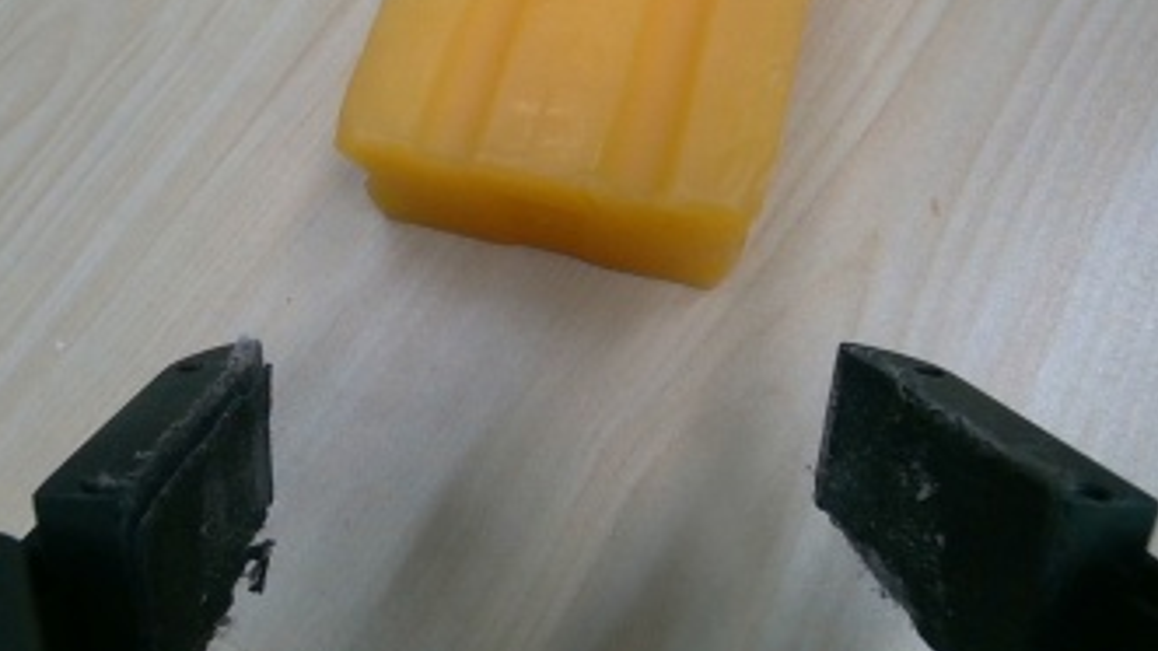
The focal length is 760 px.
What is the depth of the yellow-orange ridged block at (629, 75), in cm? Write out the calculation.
Actual size ≈ 6.9 cm
Opposite edges: (374, 23), (785, 108)
Size in the image = √((785 − 374)² + (108 − 23)²) = 420 px
Distance from the camera = focal length × actual size ÷ size in the image = 760 × 6.9 ÷ 420 = 12.5 cm
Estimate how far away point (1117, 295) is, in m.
0.130
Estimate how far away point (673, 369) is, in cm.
13.7
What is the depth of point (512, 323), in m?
0.144
